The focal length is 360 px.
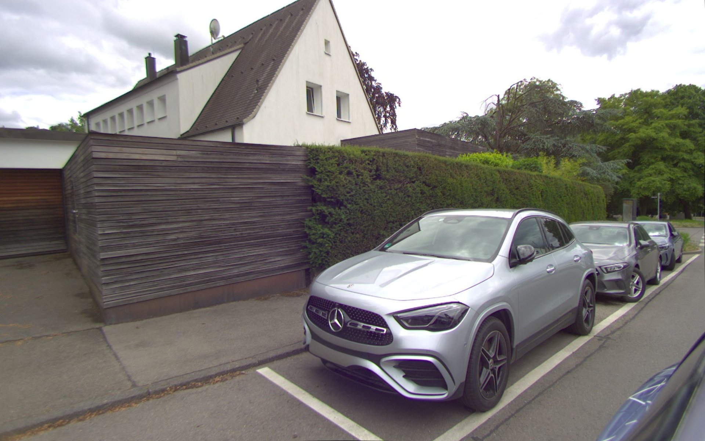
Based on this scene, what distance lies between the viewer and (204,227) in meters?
5.27

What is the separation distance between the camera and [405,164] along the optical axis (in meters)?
7.58

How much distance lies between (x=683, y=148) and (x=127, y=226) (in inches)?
2210

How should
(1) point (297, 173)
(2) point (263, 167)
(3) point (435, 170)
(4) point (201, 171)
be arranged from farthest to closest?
(3) point (435, 170), (1) point (297, 173), (2) point (263, 167), (4) point (201, 171)

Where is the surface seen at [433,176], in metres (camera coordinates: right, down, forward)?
(1.87, -0.83, 7.98)

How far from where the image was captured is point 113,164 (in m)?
4.50

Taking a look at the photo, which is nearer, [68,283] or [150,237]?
[150,237]

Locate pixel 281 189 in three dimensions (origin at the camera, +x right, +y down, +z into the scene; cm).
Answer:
(-110, -43, 607)

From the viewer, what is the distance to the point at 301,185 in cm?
631

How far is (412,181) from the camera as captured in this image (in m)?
7.54

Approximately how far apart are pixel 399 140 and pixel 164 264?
11880 mm

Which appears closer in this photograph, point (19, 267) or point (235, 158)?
point (235, 158)

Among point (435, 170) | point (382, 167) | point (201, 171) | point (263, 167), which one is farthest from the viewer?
point (435, 170)

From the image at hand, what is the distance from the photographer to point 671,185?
38.3 m

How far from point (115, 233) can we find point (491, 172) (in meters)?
8.72

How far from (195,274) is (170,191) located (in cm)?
117

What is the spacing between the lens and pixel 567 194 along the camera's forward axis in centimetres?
1357

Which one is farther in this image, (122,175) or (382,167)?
(382,167)

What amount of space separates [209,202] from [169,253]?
0.87 m

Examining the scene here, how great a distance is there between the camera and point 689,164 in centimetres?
4102

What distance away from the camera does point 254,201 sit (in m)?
5.75

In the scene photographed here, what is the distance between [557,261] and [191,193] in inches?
185

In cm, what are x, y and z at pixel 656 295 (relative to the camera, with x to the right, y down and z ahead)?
(593, 146, 701)
